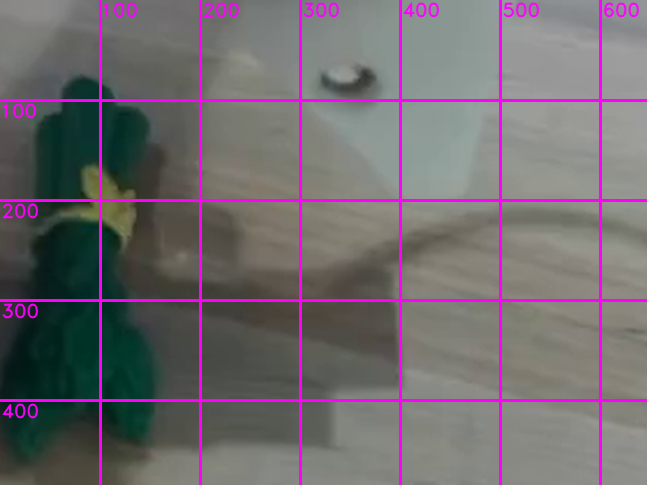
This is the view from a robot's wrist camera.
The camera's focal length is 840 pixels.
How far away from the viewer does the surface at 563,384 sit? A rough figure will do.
Roughly 201 millimetres.
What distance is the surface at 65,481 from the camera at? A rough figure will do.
That's 177 millimetres.
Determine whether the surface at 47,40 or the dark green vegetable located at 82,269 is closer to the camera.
The dark green vegetable located at 82,269 sits closer.
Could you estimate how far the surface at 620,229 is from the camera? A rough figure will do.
226 millimetres or so.
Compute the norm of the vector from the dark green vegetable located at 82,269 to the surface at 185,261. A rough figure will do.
Somewhere around 32 millimetres.
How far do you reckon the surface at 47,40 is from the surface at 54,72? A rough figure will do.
Best guess: 13 millimetres.
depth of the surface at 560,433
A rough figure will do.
Close to 195 millimetres.
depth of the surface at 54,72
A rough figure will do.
It's 237 millimetres away.
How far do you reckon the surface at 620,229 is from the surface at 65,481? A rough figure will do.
About 151 millimetres.
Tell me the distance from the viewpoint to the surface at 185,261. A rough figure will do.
That's 209 millimetres.
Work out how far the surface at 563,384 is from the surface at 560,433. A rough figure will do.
Roughly 12 millimetres.
